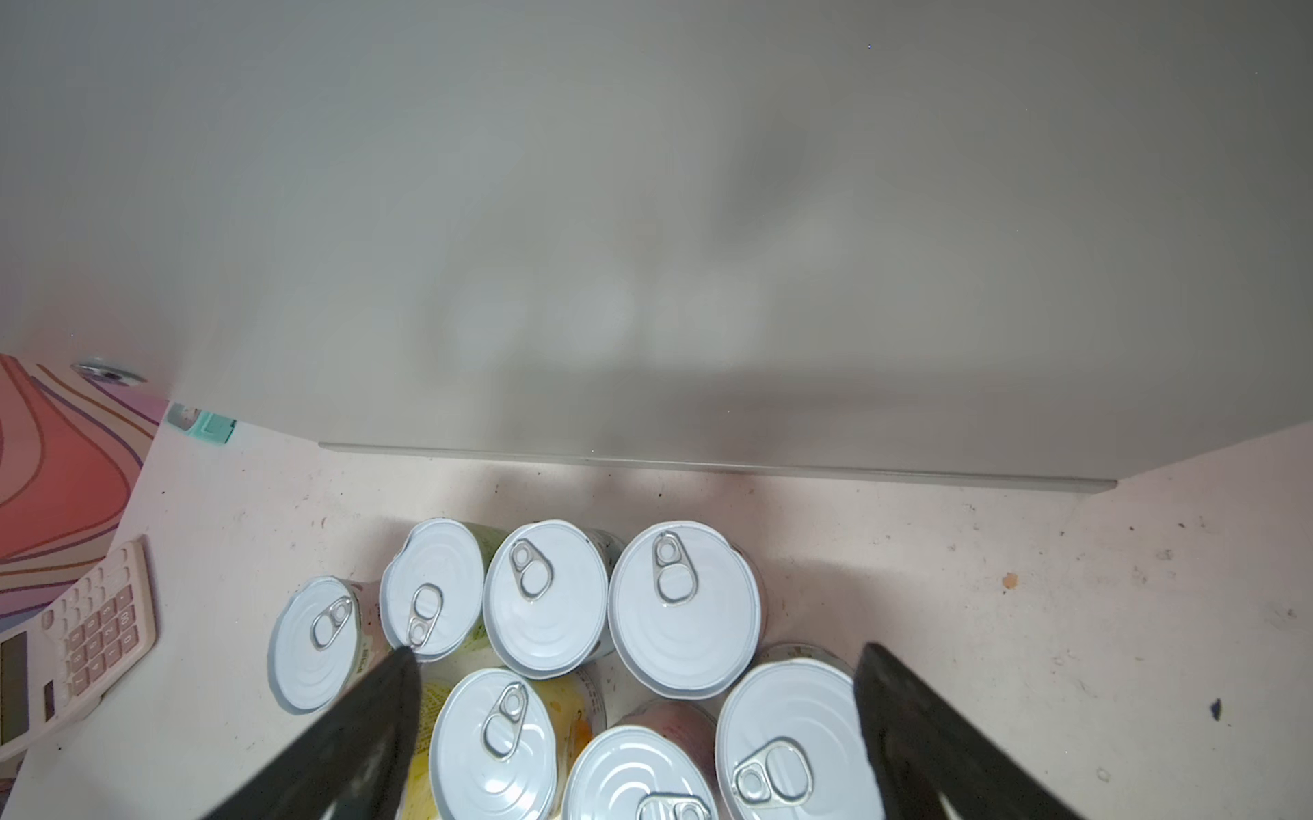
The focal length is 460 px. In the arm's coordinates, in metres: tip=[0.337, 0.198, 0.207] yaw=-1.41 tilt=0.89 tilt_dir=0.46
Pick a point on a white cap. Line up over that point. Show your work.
White cap: pixel (686, 596)
Where the gripper would land: (725, 631)
Error right in the image ~ -0.018 m
Error up in the image ~ 0.014 m
Image right, in the arm's axes = (cos(yaw), sin(yaw)) = (cos(-1.41), sin(-1.41)) = (0.160, -0.987)
Image up, in the arm's axes = (-sin(yaw), cos(yaw)) = (0.987, 0.160)
Move = error right * image right + error up * image up = -0.018 * (0.160, -0.987) + 0.014 * (0.987, 0.160) = (0.011, 0.020) m
Goal = tip + move = (0.337, 0.198) + (0.011, 0.020) = (0.348, 0.218) m
Length of the move = sqrt(0.011**2 + 0.020**2) = 0.023 m
Lined up before the move (within 0.02 m)? 0.023 >= 0.02, so no
